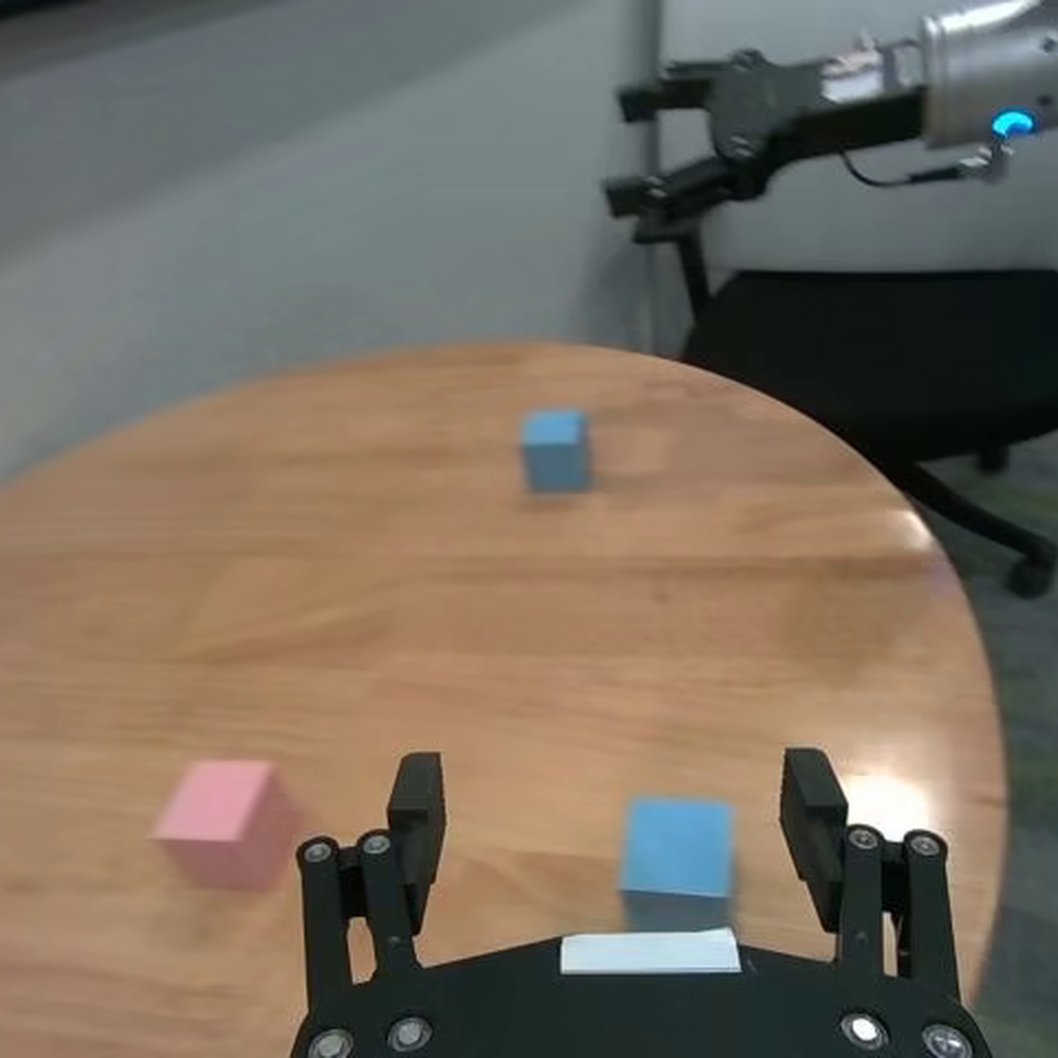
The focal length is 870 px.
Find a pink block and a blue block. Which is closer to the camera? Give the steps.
Pink block: at (228, 825), depth ≈ 26.9 cm
Blue block: at (552, 435), depth ≈ 42.7 cm
Depths: 26.9 < 42.7
Closer: pink block
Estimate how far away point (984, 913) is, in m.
0.24
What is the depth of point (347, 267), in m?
0.82
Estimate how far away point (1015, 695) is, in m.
1.20
